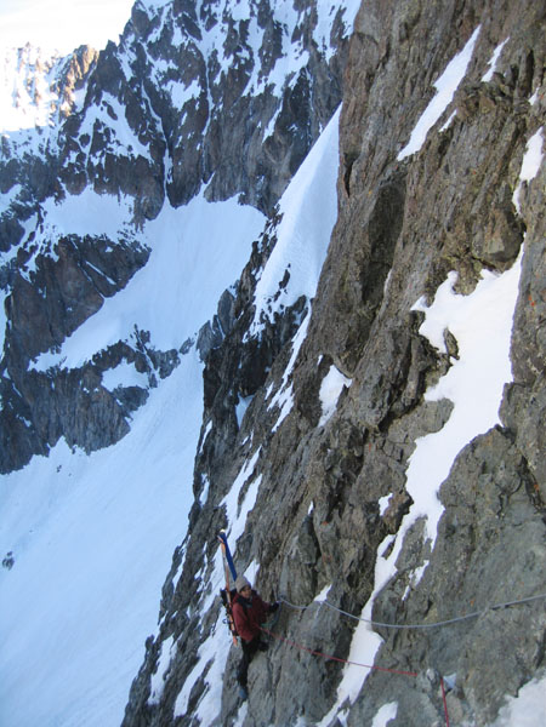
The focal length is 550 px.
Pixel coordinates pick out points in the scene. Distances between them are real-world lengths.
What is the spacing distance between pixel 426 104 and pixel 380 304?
5417 mm

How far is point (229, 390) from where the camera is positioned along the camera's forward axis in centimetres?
3378

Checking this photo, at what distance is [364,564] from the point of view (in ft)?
25.9

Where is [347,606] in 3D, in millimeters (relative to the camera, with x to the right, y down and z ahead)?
(1047, 3413, 7758)

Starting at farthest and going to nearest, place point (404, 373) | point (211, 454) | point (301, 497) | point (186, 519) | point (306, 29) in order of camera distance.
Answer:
point (306, 29), point (186, 519), point (211, 454), point (301, 497), point (404, 373)

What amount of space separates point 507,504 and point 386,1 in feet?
60.8

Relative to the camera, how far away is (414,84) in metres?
15.7

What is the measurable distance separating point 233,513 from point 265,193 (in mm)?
62831

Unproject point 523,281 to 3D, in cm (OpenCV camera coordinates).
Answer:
(332, -109, 734)

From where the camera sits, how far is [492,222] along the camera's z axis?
8508mm

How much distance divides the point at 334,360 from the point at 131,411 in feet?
209

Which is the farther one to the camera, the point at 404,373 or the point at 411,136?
the point at 411,136

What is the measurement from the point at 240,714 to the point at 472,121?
440 inches

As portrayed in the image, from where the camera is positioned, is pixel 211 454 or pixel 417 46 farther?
pixel 211 454

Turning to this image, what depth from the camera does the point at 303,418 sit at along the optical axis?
15164 millimetres

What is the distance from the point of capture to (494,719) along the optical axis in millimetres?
5121

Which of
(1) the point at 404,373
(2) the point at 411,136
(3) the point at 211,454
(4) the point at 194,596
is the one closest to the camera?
(1) the point at 404,373

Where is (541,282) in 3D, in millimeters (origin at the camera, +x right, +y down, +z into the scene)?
(3311, -994, 6812)

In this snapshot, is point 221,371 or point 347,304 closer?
point 347,304

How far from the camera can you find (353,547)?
822 centimetres

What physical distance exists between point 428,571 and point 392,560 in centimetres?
85

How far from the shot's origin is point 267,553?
37.1ft

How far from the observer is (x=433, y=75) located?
14.7 metres
